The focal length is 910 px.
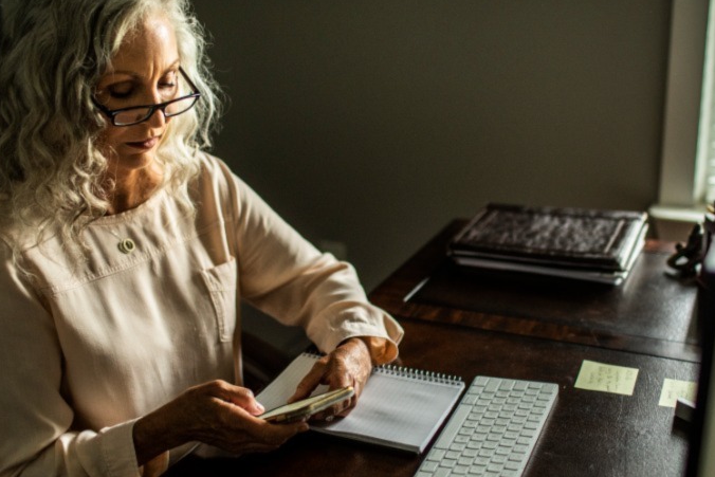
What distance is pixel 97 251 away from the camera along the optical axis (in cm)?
141

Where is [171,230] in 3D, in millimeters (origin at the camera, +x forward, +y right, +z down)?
(1528, -310, -14)

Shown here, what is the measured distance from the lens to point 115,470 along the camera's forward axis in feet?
4.06

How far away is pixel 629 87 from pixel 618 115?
0.08 meters

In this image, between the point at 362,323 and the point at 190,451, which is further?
the point at 362,323

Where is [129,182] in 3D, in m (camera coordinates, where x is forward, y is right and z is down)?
(1.49, -0.37, -0.09)

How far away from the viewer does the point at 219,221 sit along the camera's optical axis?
1604 mm

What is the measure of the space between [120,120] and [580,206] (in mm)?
1327

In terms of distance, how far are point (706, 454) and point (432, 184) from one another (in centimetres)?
184

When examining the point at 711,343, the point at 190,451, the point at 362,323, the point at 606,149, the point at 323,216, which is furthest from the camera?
the point at 323,216

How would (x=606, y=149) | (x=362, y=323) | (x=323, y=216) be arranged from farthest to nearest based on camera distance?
1. (x=323, y=216)
2. (x=606, y=149)
3. (x=362, y=323)

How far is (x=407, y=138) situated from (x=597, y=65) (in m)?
0.55

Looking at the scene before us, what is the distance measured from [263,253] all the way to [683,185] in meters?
1.09

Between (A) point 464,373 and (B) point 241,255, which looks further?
(B) point 241,255

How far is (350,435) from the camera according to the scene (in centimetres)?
126

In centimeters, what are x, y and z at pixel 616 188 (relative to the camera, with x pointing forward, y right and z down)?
(227, 65, -12)

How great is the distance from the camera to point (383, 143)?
8.30ft

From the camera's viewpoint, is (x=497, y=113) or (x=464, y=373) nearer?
(x=464, y=373)

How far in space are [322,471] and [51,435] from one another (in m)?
0.38

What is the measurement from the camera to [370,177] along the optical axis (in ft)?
8.47

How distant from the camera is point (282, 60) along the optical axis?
8.51ft

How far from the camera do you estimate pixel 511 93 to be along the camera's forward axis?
2.32m

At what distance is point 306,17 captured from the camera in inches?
99.1
